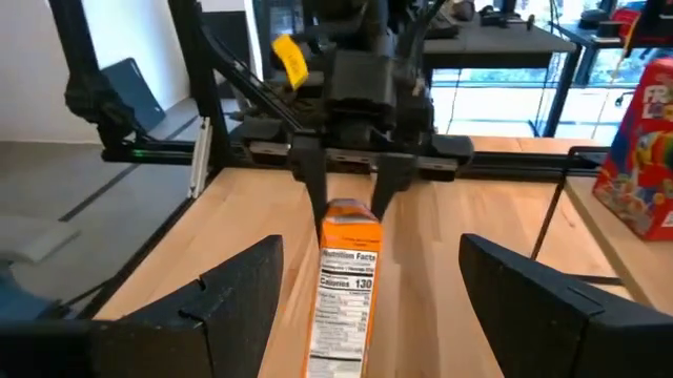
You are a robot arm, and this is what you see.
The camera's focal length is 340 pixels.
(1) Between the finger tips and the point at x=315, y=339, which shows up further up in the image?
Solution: The finger tips are further up in the image.
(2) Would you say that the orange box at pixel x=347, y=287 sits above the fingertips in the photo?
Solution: No.
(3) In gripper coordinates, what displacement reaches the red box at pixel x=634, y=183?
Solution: You'd move 9.0 inches right, 1.4 inches down and 6.6 inches forward.
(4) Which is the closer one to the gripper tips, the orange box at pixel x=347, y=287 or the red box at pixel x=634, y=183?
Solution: That would be the orange box.
